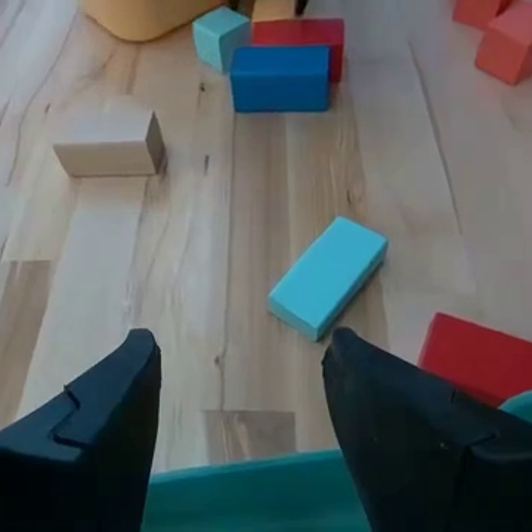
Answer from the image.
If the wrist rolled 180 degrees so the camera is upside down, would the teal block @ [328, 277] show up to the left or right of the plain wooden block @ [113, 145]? Left.
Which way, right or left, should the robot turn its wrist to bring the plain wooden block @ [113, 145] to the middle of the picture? Left.
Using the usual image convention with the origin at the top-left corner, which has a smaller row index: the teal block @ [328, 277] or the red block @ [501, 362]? The teal block.
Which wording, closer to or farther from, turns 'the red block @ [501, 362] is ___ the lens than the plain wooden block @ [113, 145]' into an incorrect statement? Farther from.
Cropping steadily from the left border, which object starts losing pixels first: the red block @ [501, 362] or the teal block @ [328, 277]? The teal block.
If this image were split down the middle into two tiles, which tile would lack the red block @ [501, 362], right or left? Left.
